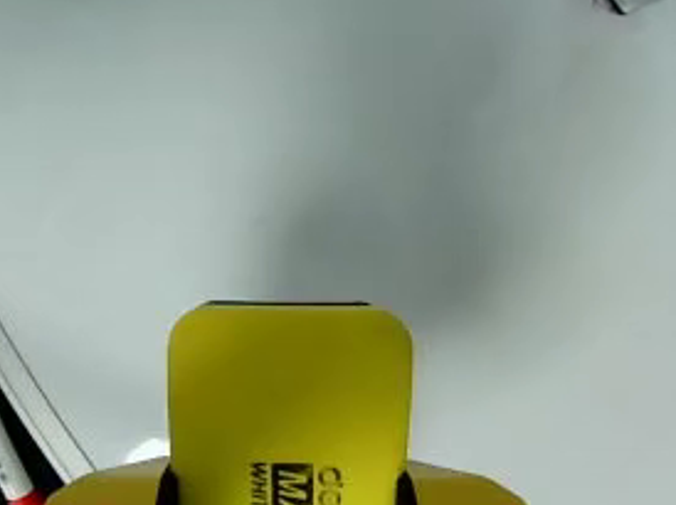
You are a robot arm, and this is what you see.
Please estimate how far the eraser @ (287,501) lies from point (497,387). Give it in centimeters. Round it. 14 centimetres
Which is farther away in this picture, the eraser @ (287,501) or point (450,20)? Point (450,20)
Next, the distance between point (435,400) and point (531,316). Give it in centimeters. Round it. 5 centimetres
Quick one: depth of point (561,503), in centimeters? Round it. 21 centimetres
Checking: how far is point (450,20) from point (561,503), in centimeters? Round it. 23 centimetres
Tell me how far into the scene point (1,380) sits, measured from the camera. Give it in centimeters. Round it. 19 centimetres
